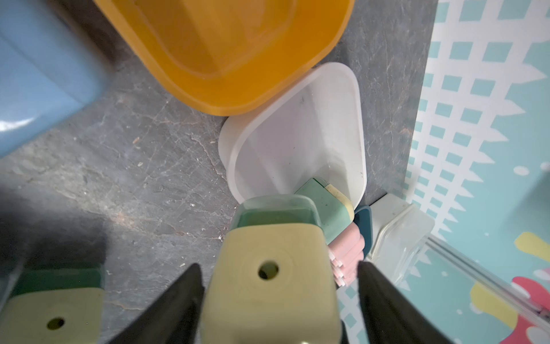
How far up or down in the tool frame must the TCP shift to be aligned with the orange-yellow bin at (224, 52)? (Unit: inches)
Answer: For the arm to point straight at the orange-yellow bin at (224, 52), its up/down shift in gripper coordinates is 3.8 in up.
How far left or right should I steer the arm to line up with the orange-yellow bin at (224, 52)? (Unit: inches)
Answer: Seen from the wrist camera, the orange-yellow bin at (224, 52) is offset from the fingertips by 1.9 in to the left.
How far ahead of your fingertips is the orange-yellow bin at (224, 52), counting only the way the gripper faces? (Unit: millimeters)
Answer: The axial distance from the jaws to the orange-yellow bin at (224, 52) is 135 mm.
